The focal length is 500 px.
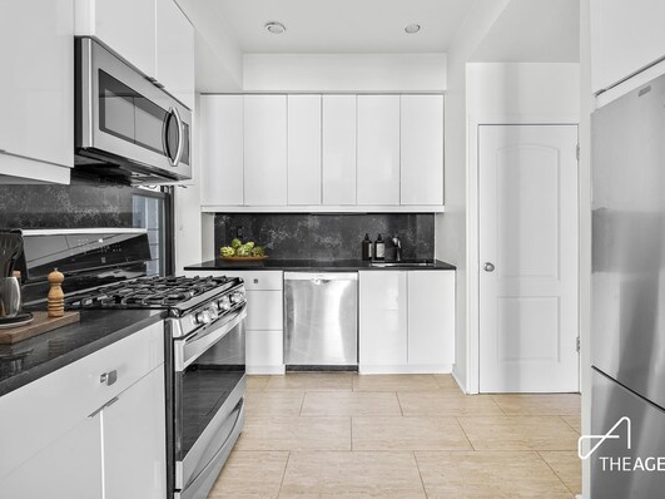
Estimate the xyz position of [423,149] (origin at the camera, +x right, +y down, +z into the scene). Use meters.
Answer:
(0.78, -0.84, 4.20)

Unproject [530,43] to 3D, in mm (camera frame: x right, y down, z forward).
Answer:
(1247, -1297, 3103)

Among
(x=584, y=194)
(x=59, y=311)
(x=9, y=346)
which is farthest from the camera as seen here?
(x=584, y=194)

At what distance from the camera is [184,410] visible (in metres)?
1.89

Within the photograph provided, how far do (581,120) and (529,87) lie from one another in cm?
170

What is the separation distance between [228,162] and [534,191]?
2.45m

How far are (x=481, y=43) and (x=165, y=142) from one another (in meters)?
2.05

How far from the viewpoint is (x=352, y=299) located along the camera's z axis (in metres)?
3.97

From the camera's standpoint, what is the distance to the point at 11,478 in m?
1.02

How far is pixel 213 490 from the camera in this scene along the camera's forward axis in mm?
2262

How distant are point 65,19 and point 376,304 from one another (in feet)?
9.50

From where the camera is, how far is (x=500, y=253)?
356cm

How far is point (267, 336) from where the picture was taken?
13.1 ft

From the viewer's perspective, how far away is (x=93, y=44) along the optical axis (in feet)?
5.58

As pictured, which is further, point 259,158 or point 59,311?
point 259,158

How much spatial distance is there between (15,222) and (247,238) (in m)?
2.75

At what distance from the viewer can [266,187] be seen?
4.24 metres

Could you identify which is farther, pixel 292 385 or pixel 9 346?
pixel 292 385

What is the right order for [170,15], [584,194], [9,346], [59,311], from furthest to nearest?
[170,15] → [584,194] → [59,311] → [9,346]

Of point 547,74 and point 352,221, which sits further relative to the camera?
point 352,221

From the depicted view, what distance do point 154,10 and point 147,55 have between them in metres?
0.25

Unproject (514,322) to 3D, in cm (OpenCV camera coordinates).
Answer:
(131, 53, 358)

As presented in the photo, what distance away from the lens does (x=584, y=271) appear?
1999mm
